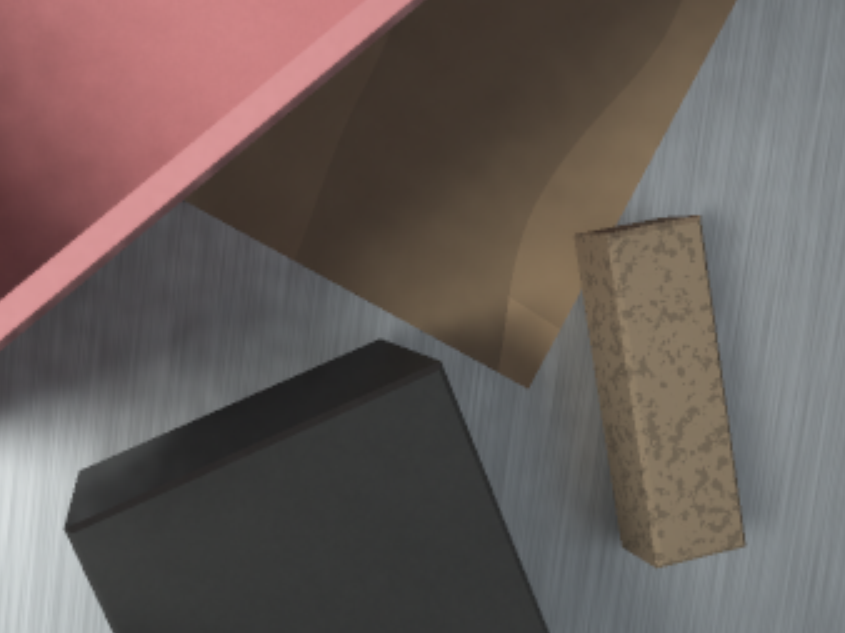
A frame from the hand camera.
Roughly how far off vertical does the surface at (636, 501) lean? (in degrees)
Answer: 1
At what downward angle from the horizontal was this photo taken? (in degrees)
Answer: 75
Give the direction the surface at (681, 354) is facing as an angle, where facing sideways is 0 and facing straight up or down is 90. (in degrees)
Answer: 90
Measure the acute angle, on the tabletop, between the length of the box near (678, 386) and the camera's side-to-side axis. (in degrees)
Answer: 80
